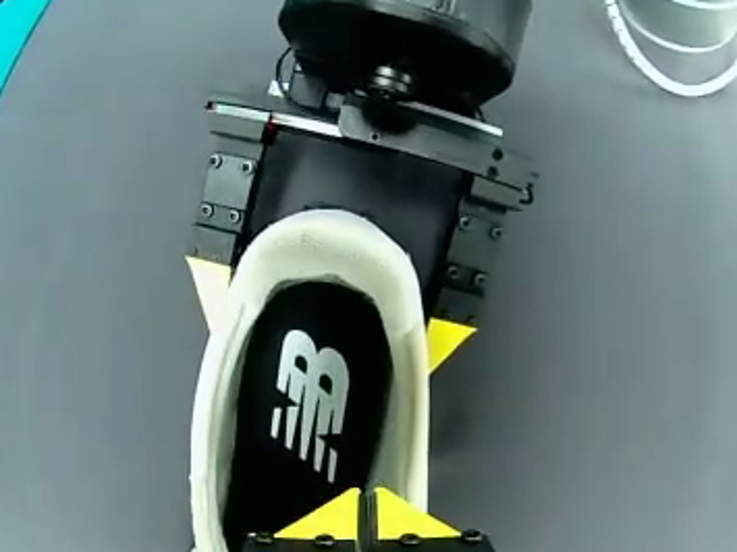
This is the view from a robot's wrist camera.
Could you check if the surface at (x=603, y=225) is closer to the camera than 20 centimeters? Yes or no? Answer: No
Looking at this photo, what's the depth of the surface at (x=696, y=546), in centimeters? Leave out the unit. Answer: 20.4
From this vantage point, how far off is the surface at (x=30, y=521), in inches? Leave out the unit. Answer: 7.0
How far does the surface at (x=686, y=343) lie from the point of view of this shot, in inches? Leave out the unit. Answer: 9.0
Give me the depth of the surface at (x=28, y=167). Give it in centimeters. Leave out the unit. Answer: 21.7
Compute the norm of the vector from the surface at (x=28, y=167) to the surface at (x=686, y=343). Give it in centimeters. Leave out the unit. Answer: 44.3
